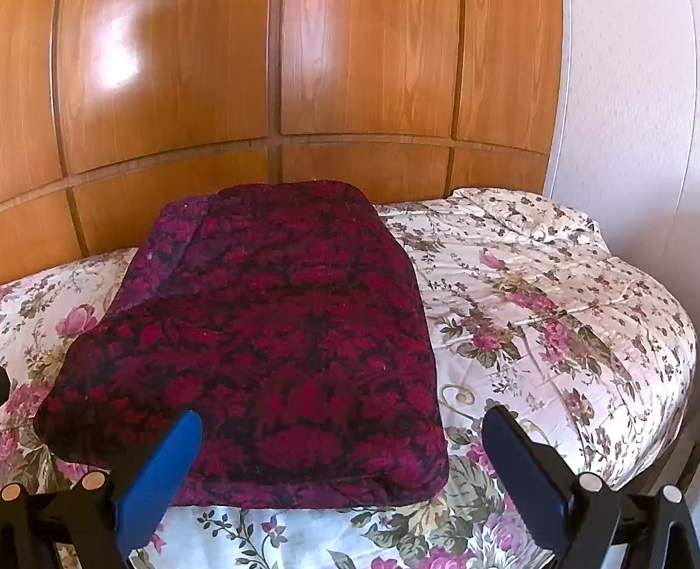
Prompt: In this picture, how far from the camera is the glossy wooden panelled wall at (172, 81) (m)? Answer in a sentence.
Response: In camera coordinates, the glossy wooden panelled wall at (172, 81) has a depth of 0.434 metres.

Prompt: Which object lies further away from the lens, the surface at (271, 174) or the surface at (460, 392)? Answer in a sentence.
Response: Comparing the surface at (460, 392) and the surface at (271, 174), the more distant object is the surface at (271, 174).

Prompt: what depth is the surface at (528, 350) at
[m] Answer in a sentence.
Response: In camera coordinates, the surface at (528, 350) has a depth of 0.304 metres.

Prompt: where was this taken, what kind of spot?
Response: On a bed, by a wood-panelled wall

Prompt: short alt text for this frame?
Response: Gripper facing folded dark red patterned fabric

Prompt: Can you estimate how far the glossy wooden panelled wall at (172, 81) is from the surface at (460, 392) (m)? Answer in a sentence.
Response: The distance separating the surface at (460, 392) and the glossy wooden panelled wall at (172, 81) is roughly 0.589 metres.

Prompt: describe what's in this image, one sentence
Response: A folded dark red and black patterned cloth item lies on a floral bedspread in front of glossy wood panels, with two gripper fingers at the bottom of the view.

